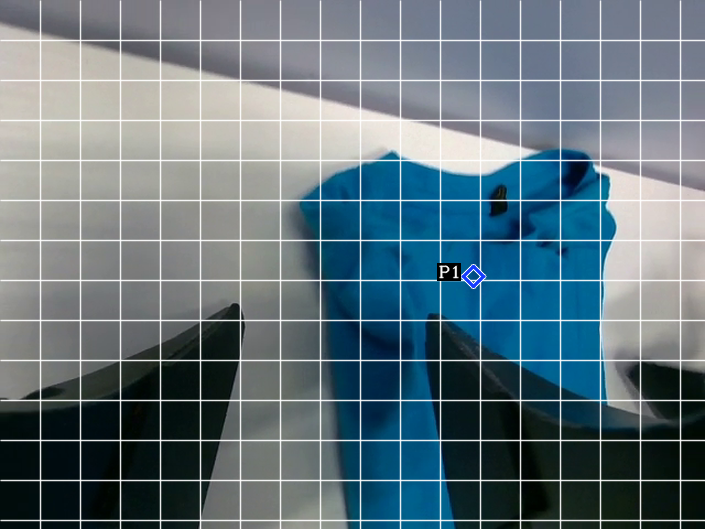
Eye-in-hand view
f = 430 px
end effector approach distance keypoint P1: 61mm
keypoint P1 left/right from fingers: 70mm to the right
